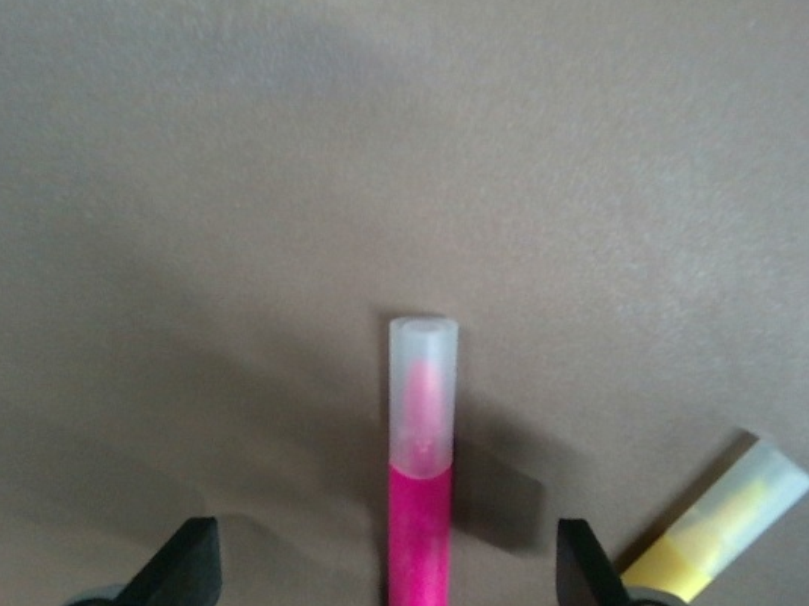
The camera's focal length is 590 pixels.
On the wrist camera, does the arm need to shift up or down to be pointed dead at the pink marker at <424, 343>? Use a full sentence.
As shown by the wrist cam, the gripper reaches the pink marker at <424, 343> in aim by moving up.
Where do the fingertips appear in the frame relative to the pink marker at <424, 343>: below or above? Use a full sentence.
The fingertips appear below the pink marker at <424, 343> in the frame.
